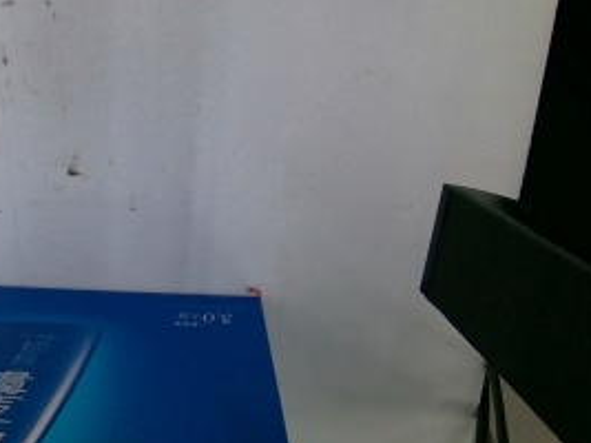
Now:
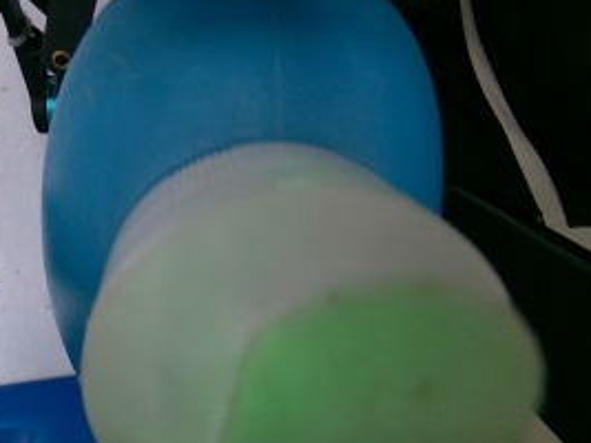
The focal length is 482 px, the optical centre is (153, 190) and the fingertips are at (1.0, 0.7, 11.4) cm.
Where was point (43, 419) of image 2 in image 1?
[114, 323]
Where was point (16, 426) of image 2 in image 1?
[80, 324]
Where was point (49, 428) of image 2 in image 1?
[121, 333]
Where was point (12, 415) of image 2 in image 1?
[76, 314]
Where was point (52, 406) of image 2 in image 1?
[127, 315]
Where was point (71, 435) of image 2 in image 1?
[149, 343]
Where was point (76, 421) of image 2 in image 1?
[155, 334]
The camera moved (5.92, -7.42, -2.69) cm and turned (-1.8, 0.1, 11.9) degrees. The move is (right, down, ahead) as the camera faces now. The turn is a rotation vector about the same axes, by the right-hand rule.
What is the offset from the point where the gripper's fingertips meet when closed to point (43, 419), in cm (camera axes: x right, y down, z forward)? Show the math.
Match in image 1: (114, 323)
Lens distortion: small
Corrected for the turn = (114, 323) rotated by (1.8, -0.1, -11.9) degrees = (140, 312)
Shift in y = 312 - 419 = -107 px
Pixels from centre = 312 - 190 = 122 px
Depth = (focal length · move down - pixels from centre · move ahead) / shift = (482 · (-7.42) - 122 · (-2.69)) / (-107) = (-3576.44 - (-328.18)) / (-107) = -3248.26 / (-107) = 30.4 cm
Right of the camera = (x - centre x) · depth / focal length = (43 - 153) · 30.4 / 482 = -6.9 cm
Down from the camera = (y - centre y) · depth / focal length = (419 - 190) · 30.4 / 482 = 14.4 cm
Offset = (right, down, depth) - fingertips = (-6.9, 14.4, 30.4) - (1.0, 0.7, 11.4) = (-7.9, 13.7, 19.0) cm
Between the fingers? no
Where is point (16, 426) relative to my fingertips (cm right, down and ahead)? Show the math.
Match in image 1: (80, 324)
Lens distortion: small
Corrected for the turn = (80, 324) rotated by (1.8, -0.1, -11.9) degrees = (107, 320)
Shift in y = 320 - 426 = -106 px
Pixels from centre = 320 - 190 = 130 px
Depth = (focal length · move down - pixels from centre · move ahead) / shift = (482 · (-7.42) - 130 · (-2.69)) / (-106) = (-3576.44 - (-349.7)) / (-106) = -3226.74 / (-106) = 30.4 cm
Right of the camera = (x - centre x) · depth / focal length = (16 - 153) · 30.4 / 482 = -8.6 cm
Down from the camera = (y - centre y) · depth / focal length = (426 - 190) · 30.4 / 482 = 14.9 cm
Offset = (right, down, depth) - fingertips = (-8.6, 14.9, 30.4) - (1.0, 0.7, 11.4) = (-9.6, 14.2, 19.0) cm
Between the fingers? no
